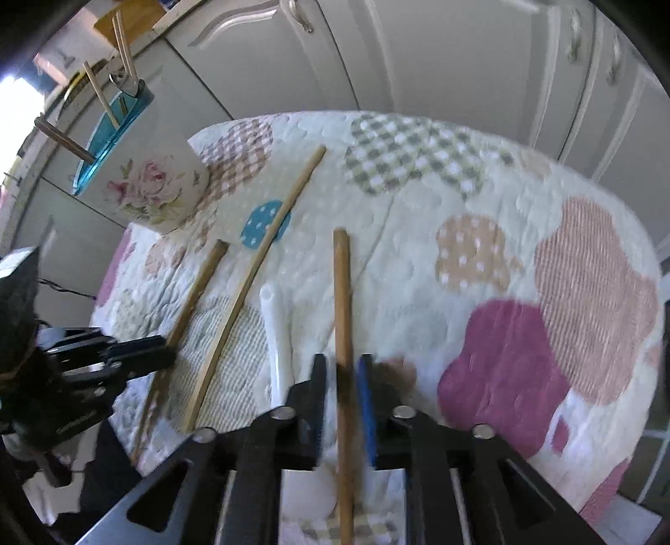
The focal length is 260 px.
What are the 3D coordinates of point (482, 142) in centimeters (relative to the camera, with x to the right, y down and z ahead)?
(10.6, -11.4, 14.3)

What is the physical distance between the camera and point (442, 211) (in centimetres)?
14.2

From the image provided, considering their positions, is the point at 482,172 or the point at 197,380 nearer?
the point at 482,172

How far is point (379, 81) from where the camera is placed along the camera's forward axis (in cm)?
37.6

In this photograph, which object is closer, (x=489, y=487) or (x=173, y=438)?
(x=489, y=487)

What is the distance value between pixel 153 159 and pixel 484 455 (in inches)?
10.67

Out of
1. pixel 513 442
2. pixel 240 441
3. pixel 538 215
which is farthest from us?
pixel 538 215

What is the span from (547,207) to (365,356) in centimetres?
15.1

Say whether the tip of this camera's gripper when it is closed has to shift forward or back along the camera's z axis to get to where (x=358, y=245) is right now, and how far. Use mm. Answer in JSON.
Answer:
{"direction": "forward", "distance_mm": 23}

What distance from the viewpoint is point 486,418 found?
10.4 centimetres

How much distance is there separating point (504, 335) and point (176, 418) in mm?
231

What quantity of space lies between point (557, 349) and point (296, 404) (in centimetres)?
13.5

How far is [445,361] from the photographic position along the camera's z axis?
120 mm

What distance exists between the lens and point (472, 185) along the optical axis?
139 mm

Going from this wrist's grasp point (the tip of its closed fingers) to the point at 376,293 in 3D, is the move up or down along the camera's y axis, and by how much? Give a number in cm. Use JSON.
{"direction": "up", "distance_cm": 3.9}

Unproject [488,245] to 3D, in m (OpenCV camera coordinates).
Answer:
(0.086, -0.030, 0.128)

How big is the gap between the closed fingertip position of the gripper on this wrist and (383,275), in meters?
0.056

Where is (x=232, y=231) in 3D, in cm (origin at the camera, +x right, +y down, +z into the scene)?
(-8.4, -5.3, 19.0)

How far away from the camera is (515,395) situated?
0.336ft

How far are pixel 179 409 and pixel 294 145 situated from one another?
0.239 meters

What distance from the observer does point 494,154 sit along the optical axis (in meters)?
0.138

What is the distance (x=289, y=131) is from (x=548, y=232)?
0.230 meters

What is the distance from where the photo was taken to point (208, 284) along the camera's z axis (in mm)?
182

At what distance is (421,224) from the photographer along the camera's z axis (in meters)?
0.144

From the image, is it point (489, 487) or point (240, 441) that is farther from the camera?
point (240, 441)

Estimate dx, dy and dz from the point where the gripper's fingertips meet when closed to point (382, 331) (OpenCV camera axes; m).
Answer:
(0.022, -0.019, 0.005)

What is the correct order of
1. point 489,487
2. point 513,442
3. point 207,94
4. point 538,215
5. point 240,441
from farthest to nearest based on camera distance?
point 207,94 > point 538,215 > point 513,442 > point 240,441 > point 489,487
